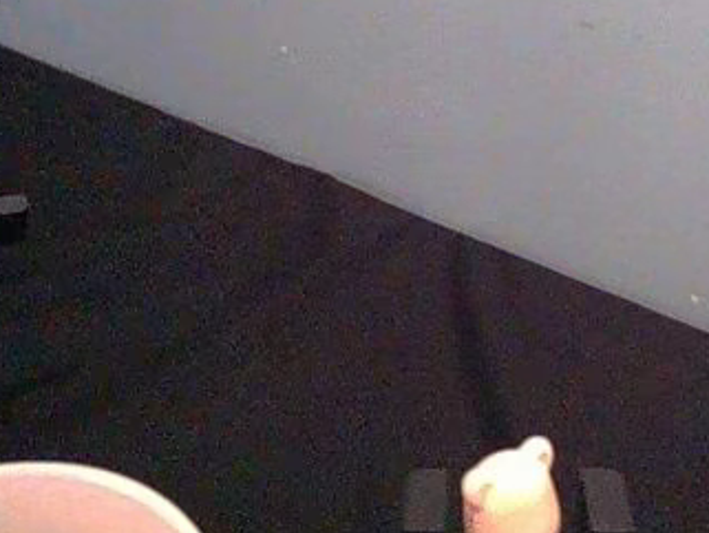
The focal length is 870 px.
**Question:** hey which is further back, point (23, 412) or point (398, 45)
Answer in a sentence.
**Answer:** Between point (23, 412) and point (398, 45), the one lying at greater depth is point (398, 45).

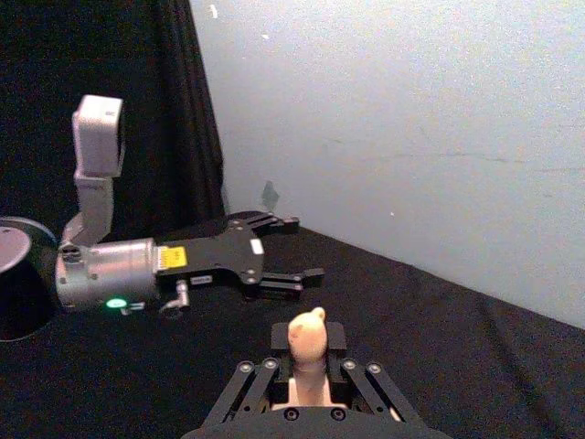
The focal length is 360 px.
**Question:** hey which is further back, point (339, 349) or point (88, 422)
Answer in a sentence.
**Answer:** Between point (339, 349) and point (88, 422), the one lying at greater depth is point (88, 422).

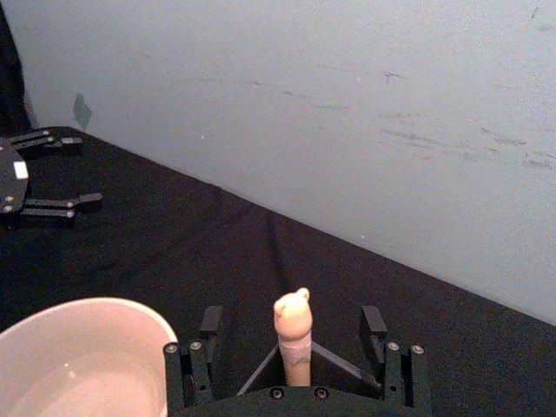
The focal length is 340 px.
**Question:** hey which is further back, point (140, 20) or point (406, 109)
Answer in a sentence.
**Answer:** Between point (140, 20) and point (406, 109), the one lying at greater depth is point (140, 20).

